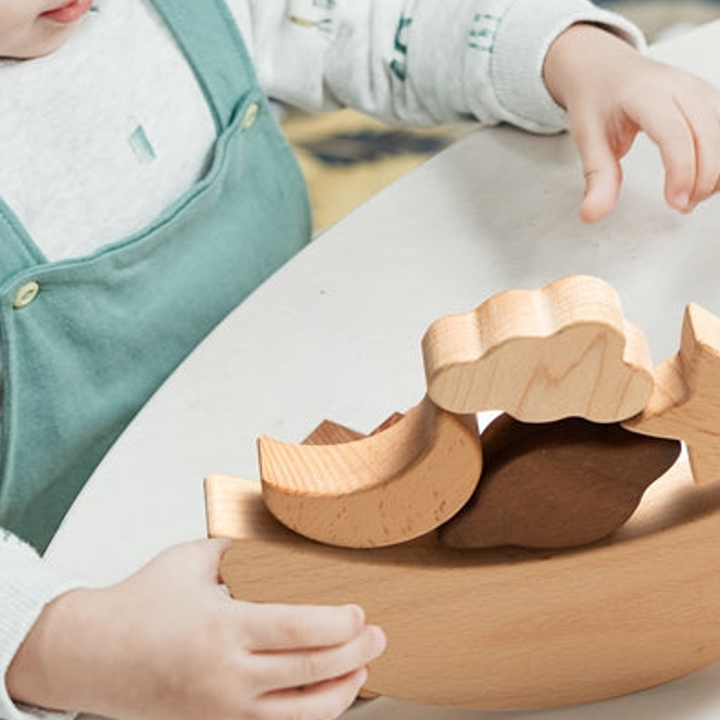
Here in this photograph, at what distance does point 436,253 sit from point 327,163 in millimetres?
617

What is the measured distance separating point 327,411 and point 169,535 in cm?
8

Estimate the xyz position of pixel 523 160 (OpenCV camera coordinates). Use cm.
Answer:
(7, -8, 75)

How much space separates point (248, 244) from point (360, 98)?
3.6 inches

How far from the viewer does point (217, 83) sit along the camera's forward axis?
83cm

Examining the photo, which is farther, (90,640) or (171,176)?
(171,176)

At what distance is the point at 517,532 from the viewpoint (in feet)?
1.76

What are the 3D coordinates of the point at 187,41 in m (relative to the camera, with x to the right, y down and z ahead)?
(-0.08, -0.15, 0.82)

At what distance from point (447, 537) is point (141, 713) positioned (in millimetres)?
115

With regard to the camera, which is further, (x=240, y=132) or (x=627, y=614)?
(x=240, y=132)

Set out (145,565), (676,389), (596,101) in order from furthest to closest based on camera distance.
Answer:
(596,101), (145,565), (676,389)

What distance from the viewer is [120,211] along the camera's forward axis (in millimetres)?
805

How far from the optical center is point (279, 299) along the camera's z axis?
2.30ft

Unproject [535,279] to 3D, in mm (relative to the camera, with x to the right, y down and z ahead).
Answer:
(68, -31, 695)

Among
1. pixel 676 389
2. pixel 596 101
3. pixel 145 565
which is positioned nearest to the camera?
pixel 676 389

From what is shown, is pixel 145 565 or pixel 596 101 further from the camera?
pixel 596 101

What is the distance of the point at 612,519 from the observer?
1.77 feet

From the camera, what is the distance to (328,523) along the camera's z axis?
0.52 metres

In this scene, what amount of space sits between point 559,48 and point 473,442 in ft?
1.03

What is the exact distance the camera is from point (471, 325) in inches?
18.7

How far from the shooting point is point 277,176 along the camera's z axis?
884 millimetres

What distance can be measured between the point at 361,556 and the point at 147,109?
1.11 ft

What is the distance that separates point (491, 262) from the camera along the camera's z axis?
2.31ft
